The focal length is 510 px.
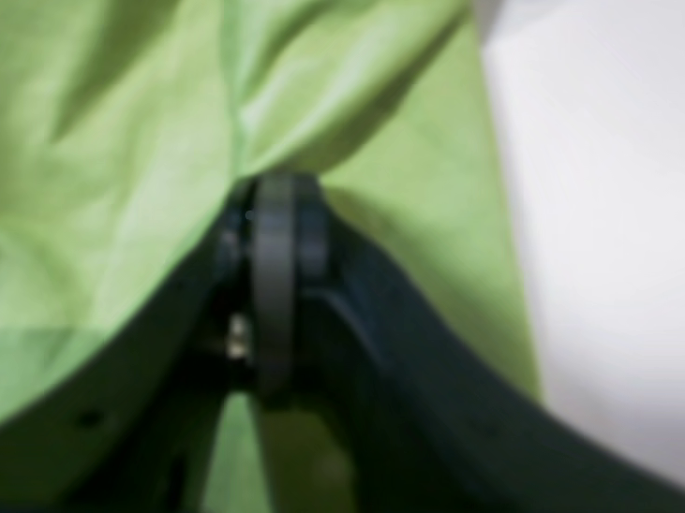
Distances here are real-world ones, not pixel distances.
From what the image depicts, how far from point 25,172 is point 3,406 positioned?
0.062 meters

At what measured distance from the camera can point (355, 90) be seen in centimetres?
11.8

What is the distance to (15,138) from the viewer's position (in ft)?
0.417

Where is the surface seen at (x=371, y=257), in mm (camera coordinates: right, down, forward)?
(5, 0, 89)

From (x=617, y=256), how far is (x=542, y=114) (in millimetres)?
35

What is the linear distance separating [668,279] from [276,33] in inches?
4.07

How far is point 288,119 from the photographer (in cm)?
11.9

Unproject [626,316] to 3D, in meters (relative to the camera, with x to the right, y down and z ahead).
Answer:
(0.060, 0.013, 0.118)

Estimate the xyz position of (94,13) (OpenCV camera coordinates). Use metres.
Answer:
(-0.065, -0.064, 0.126)

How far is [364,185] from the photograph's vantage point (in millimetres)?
122

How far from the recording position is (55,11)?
12.6 centimetres

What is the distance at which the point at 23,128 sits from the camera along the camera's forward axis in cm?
12.7

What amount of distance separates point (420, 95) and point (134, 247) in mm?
79

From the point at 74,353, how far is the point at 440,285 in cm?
9.1

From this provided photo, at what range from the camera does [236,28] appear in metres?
0.126

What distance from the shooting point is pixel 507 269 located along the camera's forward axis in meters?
0.117

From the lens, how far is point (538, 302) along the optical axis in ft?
0.390

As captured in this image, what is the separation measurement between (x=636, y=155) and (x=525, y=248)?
1.22 inches
